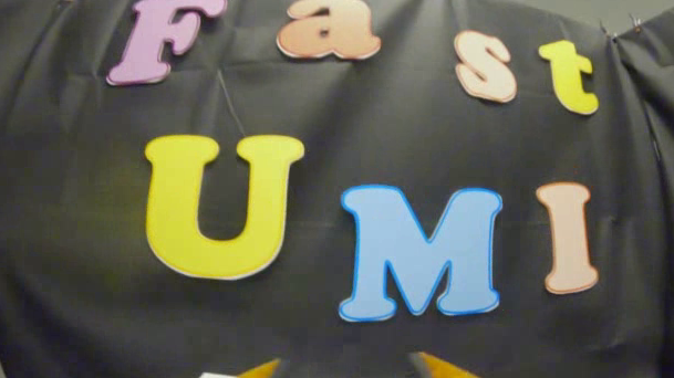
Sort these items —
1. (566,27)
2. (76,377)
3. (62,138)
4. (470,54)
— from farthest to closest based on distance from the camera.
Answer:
(566,27) > (470,54) > (62,138) > (76,377)

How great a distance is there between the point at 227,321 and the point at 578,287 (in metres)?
0.852

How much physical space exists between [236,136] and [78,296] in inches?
22.16

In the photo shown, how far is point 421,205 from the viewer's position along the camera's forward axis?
2.519 feet

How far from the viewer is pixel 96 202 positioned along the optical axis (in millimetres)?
670

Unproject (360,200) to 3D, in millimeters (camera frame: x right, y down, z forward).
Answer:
(50, 28, 758)

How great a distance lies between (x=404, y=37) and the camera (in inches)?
33.23

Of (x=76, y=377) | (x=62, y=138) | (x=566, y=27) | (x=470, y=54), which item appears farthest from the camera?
(x=566, y=27)

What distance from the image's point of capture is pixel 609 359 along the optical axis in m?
0.644

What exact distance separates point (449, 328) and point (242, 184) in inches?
22.85

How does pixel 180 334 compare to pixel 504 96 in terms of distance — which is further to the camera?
pixel 504 96

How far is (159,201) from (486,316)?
0.785m

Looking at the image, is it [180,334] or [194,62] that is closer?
[180,334]

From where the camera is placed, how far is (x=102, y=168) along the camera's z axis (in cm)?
69.2

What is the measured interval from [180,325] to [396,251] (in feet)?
1.629

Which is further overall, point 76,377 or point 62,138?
point 62,138

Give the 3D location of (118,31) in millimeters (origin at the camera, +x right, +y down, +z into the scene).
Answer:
(-631, -526, 786)

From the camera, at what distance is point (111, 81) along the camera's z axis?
2.472 feet

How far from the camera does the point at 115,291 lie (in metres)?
0.627

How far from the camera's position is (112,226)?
664mm

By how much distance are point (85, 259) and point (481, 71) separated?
43.30 inches

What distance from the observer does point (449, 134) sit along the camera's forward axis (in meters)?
0.809

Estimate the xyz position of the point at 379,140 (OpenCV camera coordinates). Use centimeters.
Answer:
(9.5, -12.4, 79.1)
